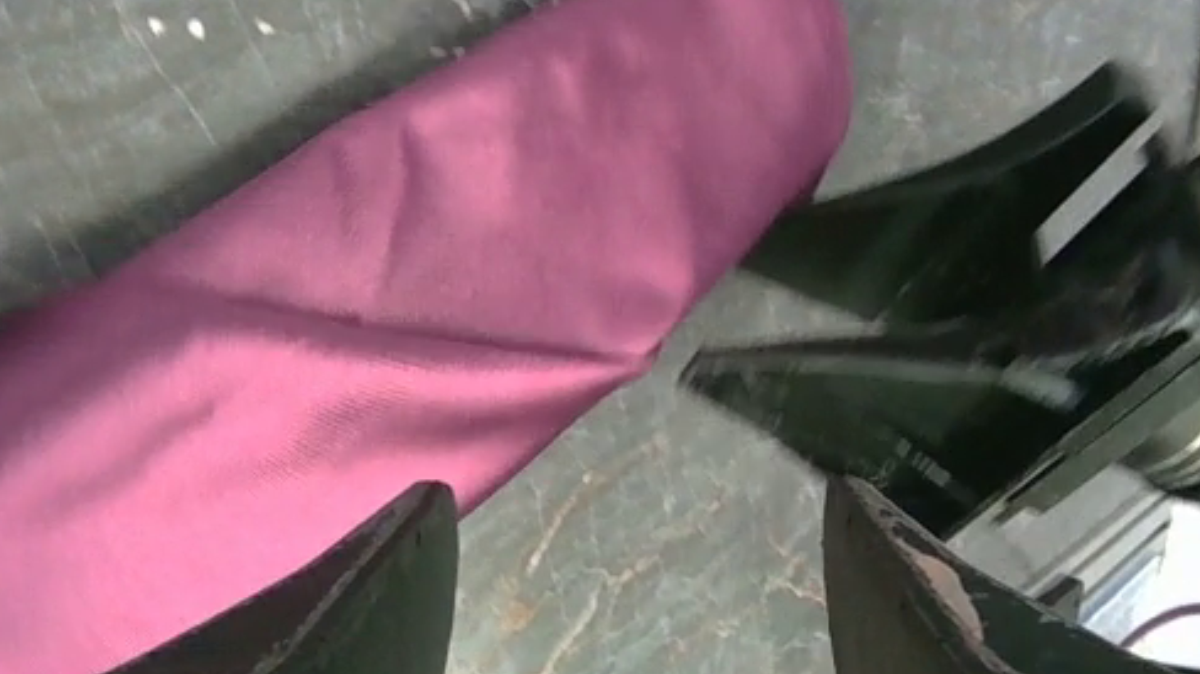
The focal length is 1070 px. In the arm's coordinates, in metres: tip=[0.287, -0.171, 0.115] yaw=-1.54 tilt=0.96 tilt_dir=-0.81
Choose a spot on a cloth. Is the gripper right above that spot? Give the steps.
Cloth: pixel (360, 338)
Spot straight below the gripper: (298, 366)
Gap right in the image: about 0.016 m
Gap up in the image: about 0.003 m
Image right, in the arm's axes = (cos(yaw), sin(yaw)) = (cos(-1.54), sin(-1.54)) = (0.031, -1.000)
Image up, in the arm's axes = (-sin(yaw), cos(yaw)) = (1.000, 0.031)
Move = gap right * image right + gap up * image up = 0.016 * (0.031, -1.000) + 0.003 * (1.000, 0.031) = (0.003, -0.016) m
Goal = tip + move = (0.287, -0.171) + (0.003, -0.016) = (0.290, -0.187) m
Distance to move = sqrt(0.003^2 + (-0.016)^2) = 0.016 m
Lined up (within 0.02 m)? 0.016 < 0.02, so yes
